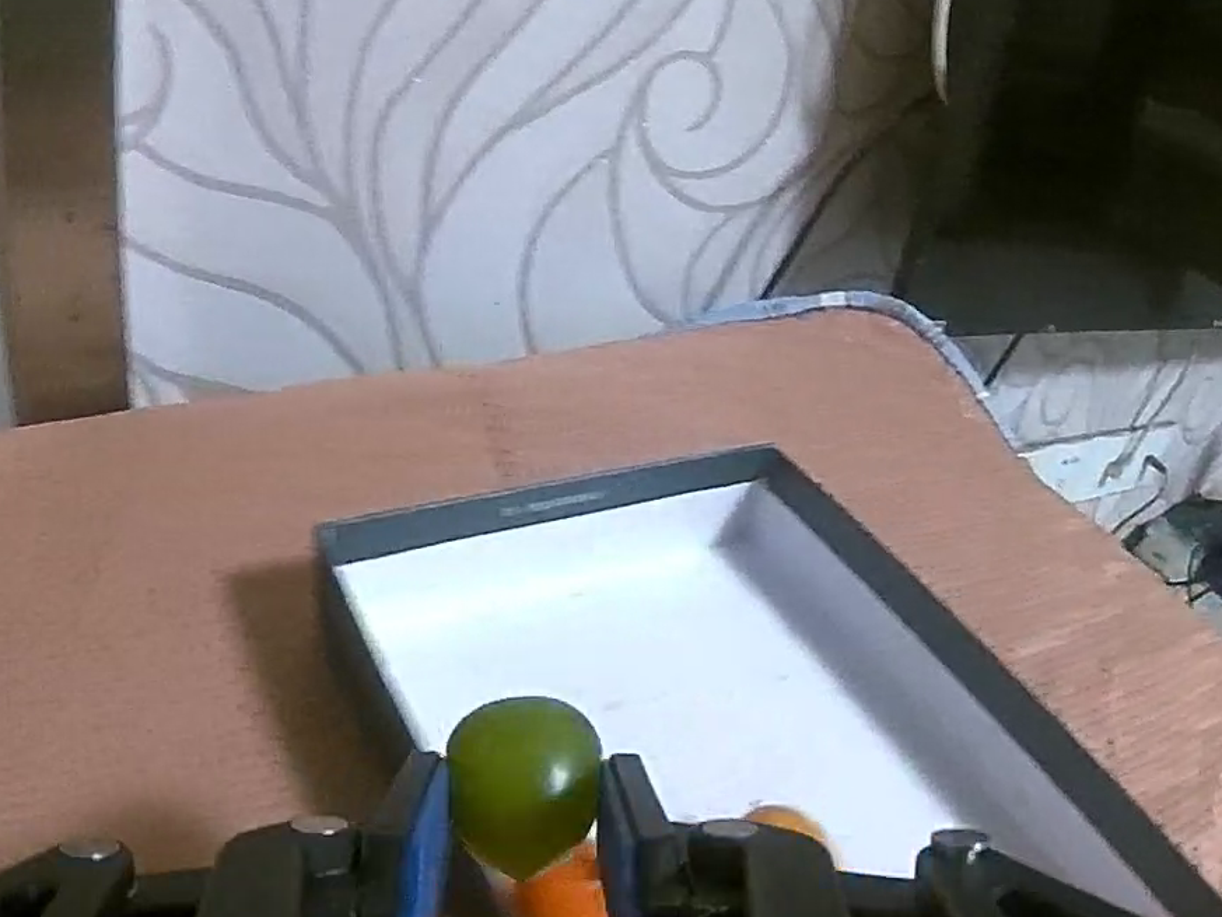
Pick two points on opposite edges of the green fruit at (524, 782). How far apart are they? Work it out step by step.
Physical size ≈ 2.7 cm
Endpoints: (524, 696), (524, 878)
Apparent size = 878 − 696 = 182 px
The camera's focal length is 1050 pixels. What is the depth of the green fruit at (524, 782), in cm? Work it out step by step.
Depth = focal length × physical size ÷ apparent size = 1050 × 2.7 ÷ 182 = 15.6 cm
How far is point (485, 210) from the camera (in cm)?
55.4
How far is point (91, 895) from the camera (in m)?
0.084
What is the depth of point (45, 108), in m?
0.367
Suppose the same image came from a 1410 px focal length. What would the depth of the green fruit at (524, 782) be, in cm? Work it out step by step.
Depth = focal length × physical size ÷ apparent size = 1410 × 2.7 ÷ 182 = 20.9 cm
